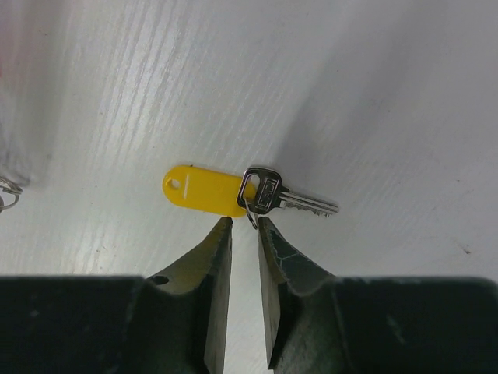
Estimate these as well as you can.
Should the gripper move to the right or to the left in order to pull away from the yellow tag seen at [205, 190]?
right
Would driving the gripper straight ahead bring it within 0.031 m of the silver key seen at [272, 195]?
yes
